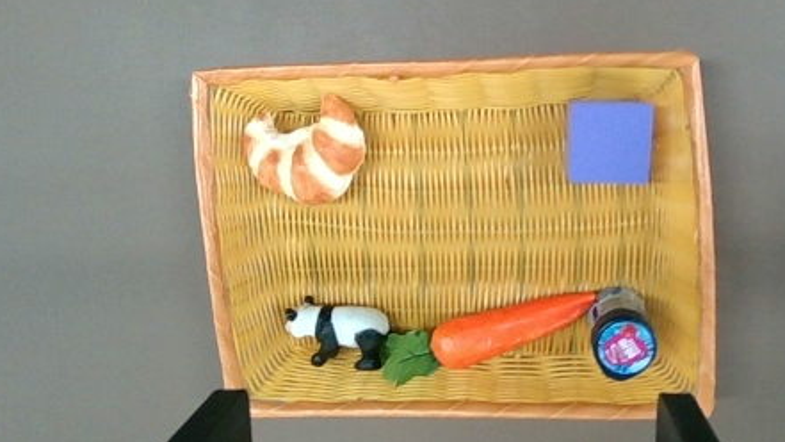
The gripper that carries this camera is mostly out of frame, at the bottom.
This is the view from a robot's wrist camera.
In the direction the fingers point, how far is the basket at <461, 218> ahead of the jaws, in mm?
The basket at <461, 218> is 430 millimeters ahead.
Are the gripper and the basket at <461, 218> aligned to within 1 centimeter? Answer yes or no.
No.
